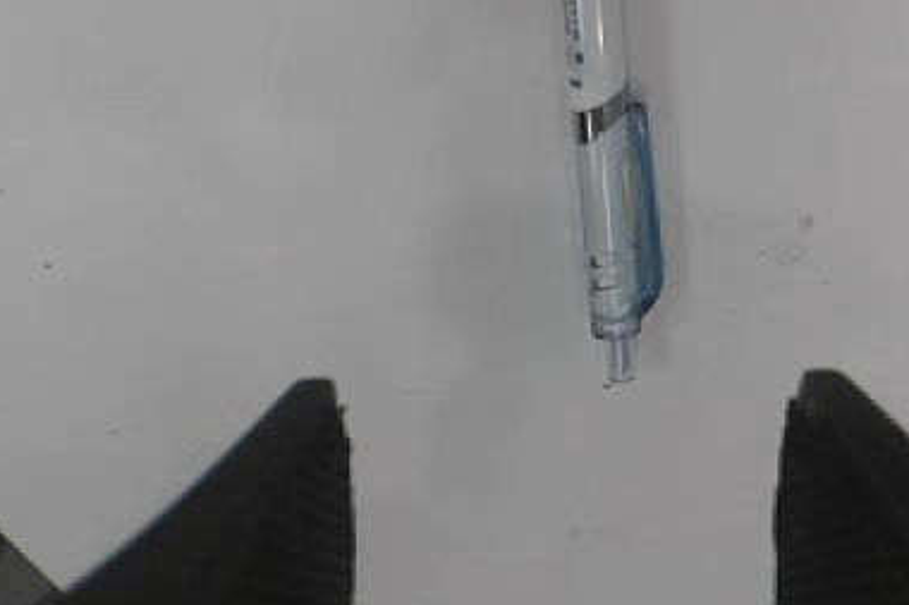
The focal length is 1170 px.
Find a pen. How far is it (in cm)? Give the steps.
Pixel: (615, 173)
Edges: (564, 11), (623, 5)
Apparent span = sqrt((623 - 564)^2 + (11 - 5)^2) = 59 px
True span: about 1.2 cm
Distance = focal length * true span / apparent span = 1170 * 1.2 / 59 = 23.8 cm
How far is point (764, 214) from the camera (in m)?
0.244
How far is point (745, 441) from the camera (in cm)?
25.9
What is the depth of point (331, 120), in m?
0.243
